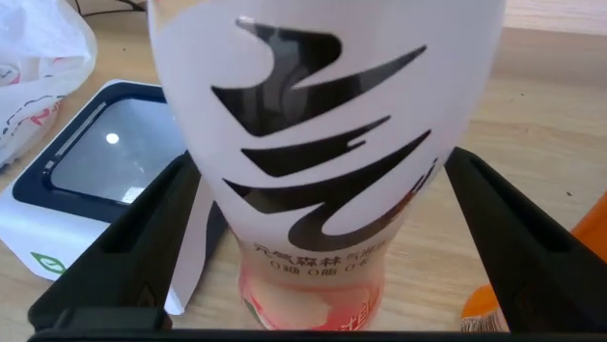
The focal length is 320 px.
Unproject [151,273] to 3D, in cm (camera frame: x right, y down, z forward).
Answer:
(-3.9, 2.6, 8.0)

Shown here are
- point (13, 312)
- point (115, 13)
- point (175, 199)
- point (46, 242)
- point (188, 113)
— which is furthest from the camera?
point (115, 13)

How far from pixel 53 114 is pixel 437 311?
1.105 ft

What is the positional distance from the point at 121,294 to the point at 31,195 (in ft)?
0.427

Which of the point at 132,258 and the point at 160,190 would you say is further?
the point at 160,190

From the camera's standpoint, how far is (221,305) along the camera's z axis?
17.8 centimetres

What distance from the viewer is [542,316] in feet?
0.237

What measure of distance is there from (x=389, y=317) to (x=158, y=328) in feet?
0.482

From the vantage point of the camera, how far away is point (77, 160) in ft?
0.555

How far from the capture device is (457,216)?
8.60 inches

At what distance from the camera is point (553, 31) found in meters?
0.397

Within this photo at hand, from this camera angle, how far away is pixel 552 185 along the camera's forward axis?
0.777 feet

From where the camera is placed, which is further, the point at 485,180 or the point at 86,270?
the point at 485,180

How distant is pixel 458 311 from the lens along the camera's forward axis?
178 millimetres

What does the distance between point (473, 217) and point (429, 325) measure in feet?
0.330

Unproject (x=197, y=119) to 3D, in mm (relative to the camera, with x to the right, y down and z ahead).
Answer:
(-20, -10, 60)

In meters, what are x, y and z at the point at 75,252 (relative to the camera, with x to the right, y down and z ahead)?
(-0.106, 0.038, 0.146)

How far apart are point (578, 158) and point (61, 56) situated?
0.428 m

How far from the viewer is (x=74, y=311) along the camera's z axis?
6.2 centimetres

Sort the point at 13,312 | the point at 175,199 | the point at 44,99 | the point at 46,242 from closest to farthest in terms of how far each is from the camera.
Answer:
the point at 175,199, the point at 46,242, the point at 13,312, the point at 44,99

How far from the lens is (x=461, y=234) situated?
20.9 cm

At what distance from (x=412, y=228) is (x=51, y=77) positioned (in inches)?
11.58

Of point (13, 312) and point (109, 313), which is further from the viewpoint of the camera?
point (13, 312)
